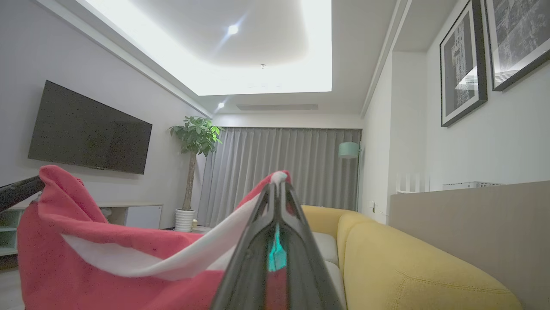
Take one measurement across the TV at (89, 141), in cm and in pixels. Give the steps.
Physical size: about 73.1 cm
Edge pixels: (85, 166), (96, 101)
Size in the image = sqrt((96 - 85)^2 + (166 - 101)^2) = 66 px
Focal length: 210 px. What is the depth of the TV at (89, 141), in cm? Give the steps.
Distance = focal length * physical size / size in the image = 210 * 73.1 / 66 = 232.6 cm
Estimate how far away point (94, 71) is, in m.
2.30
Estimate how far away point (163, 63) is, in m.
2.96
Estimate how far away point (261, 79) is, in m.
3.17
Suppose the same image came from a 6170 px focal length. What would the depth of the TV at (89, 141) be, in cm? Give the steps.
Distance = focal length * physical size / size in the image = 6170 * 73.1 / 66 = 6833.7 cm
